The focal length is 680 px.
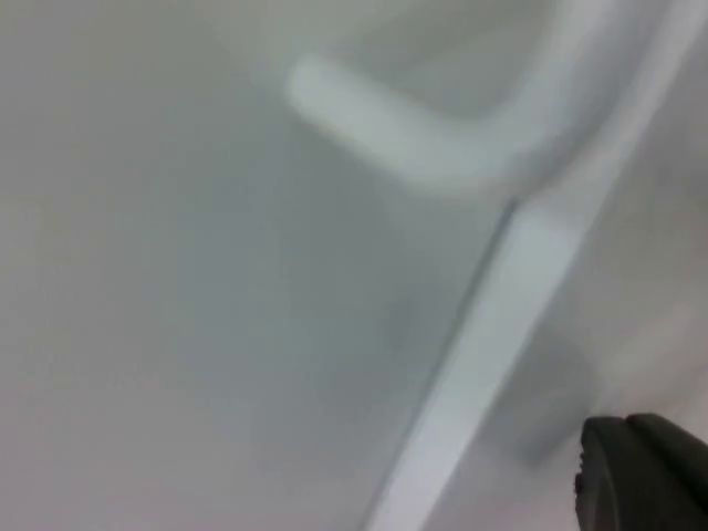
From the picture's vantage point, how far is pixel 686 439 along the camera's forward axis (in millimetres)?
106

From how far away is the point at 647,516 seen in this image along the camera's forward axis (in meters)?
0.085

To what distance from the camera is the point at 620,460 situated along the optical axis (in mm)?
100

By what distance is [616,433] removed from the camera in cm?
10.9

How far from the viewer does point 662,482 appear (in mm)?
93

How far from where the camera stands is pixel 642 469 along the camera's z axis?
96mm

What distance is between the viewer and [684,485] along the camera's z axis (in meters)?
0.092

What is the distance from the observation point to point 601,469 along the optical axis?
10.5 cm
